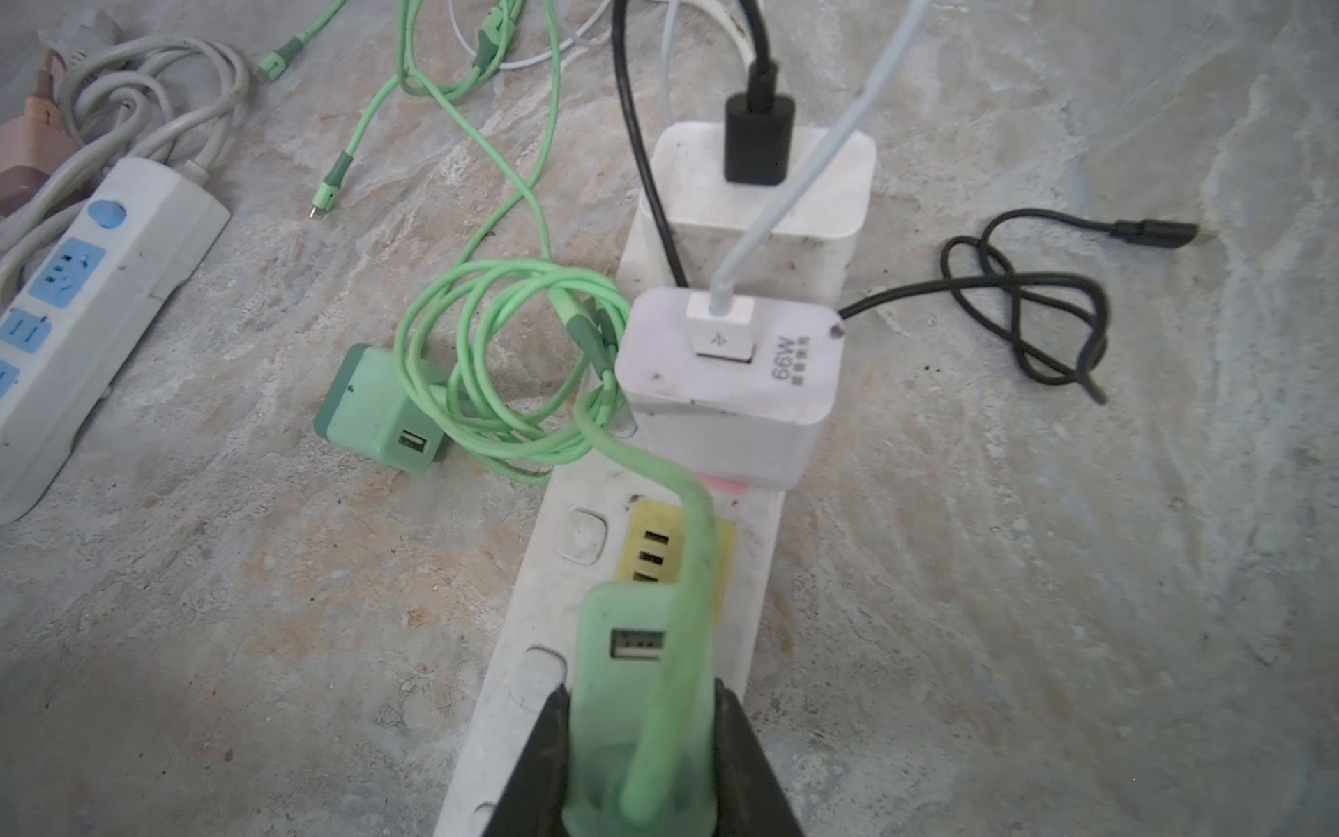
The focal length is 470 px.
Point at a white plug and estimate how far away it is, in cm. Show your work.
Location: (718, 335)
Endpoints: (685, 322), (753, 329)
Size in pixels = sqrt((753 - 685)^2 + (329 - 322)^2) = 68 px
Real size: about 1.5 cm
Depth = focal length * real size / size in pixels = 470 * 1.5 / 68 = 10.4 cm
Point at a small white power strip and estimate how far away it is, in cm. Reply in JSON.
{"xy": [137, 242], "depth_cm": 24.7}
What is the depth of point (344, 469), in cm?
21.7
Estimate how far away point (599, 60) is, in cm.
26.8
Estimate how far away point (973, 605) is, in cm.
15.9
